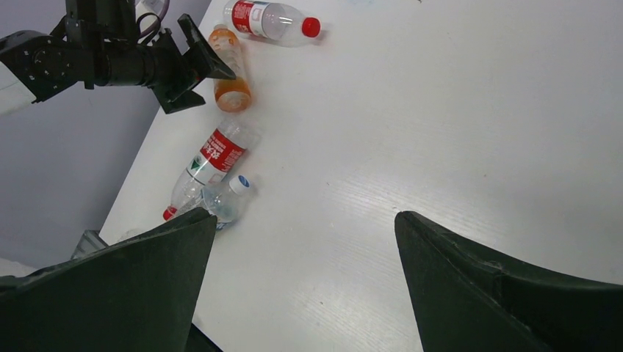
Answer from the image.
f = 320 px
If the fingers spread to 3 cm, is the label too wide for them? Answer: Yep.
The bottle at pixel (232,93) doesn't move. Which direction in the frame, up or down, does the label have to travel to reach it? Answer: Up.
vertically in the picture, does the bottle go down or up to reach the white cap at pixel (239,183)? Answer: Down.
